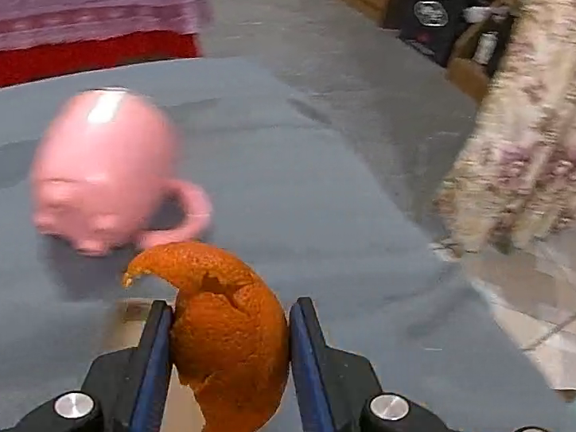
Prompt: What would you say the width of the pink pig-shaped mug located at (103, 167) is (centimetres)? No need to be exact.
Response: 9

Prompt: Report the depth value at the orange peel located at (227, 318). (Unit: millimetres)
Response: 105

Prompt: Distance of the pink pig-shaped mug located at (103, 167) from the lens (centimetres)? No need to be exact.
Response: 25

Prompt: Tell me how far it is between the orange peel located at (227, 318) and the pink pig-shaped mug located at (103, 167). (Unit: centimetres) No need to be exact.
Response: 16

